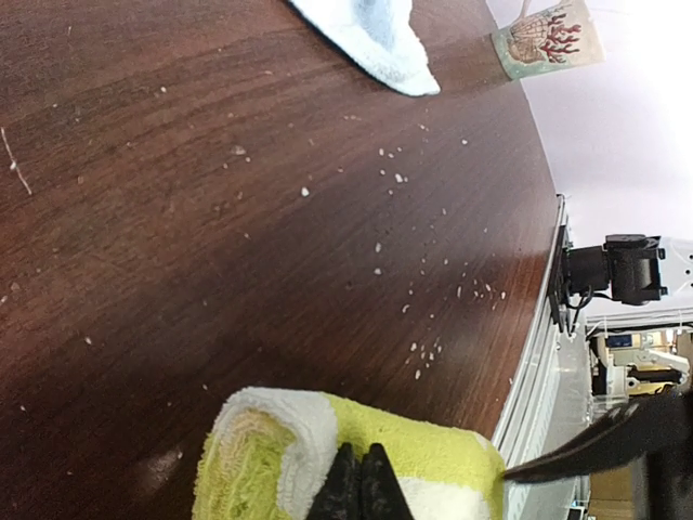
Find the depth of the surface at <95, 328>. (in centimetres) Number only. 6.8
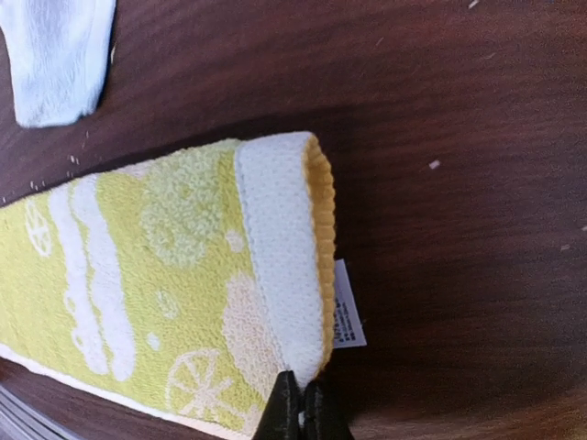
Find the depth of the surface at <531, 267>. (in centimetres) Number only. 8.2
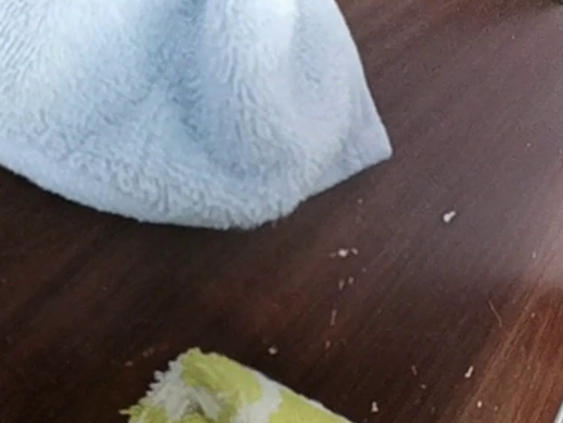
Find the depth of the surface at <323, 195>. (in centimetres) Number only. 13.6
